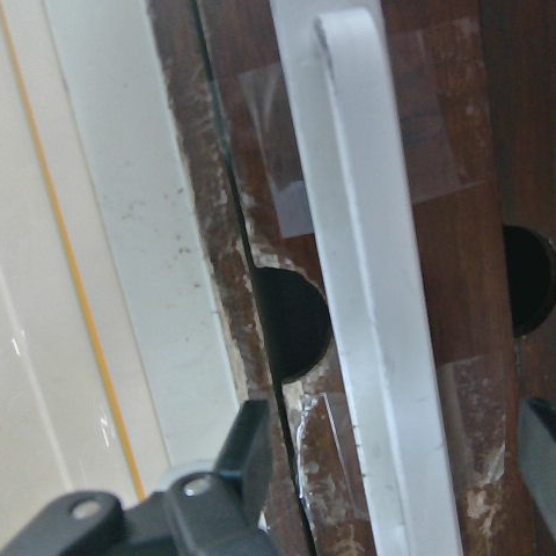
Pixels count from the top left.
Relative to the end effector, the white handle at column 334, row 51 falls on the left.
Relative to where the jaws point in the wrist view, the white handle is 9.5 cm up.
